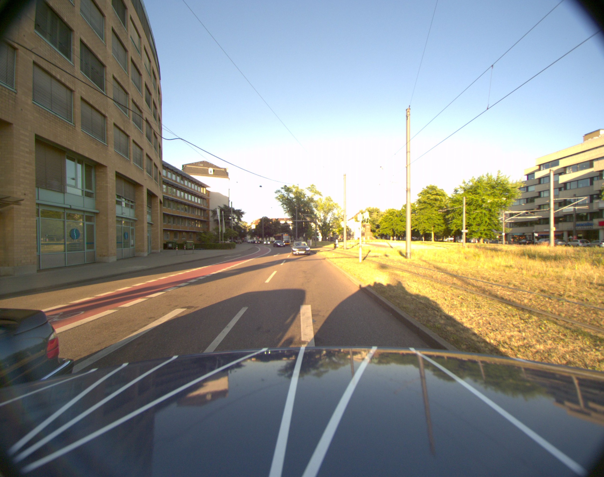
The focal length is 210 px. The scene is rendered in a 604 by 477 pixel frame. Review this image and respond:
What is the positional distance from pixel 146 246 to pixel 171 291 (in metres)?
17.5

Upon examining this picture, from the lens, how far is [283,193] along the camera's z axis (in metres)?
69.1

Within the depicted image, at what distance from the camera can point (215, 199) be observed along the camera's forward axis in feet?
205

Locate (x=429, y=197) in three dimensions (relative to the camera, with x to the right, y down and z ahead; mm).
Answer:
(33867, -11742, 57027)

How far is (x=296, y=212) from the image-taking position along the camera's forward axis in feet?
230

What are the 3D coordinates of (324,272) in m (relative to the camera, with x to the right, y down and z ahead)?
(1.11, 1.59, 10.79)

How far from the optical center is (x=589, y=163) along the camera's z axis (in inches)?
1894

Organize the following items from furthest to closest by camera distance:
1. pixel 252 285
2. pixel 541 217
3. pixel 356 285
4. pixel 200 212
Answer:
pixel 541 217
pixel 200 212
pixel 252 285
pixel 356 285

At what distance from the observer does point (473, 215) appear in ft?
151

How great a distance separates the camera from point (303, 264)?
14.3 metres

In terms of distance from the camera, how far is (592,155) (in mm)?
47185

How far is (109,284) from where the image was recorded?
900 centimetres

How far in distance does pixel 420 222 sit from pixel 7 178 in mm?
69141

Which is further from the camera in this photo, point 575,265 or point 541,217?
point 541,217

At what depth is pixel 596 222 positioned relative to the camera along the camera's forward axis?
142 ft

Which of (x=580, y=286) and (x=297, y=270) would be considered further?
(x=297, y=270)

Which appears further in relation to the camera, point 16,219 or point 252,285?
point 16,219

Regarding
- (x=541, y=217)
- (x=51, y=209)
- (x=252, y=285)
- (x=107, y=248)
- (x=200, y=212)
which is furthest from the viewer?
(x=541, y=217)

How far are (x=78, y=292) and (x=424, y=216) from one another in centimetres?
6640

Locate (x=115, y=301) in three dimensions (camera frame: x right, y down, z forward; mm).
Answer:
(-5640, 1811, 6373)

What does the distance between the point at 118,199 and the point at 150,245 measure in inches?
301

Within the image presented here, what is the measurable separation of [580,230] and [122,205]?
301ft

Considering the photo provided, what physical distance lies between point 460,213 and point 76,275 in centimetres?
6438
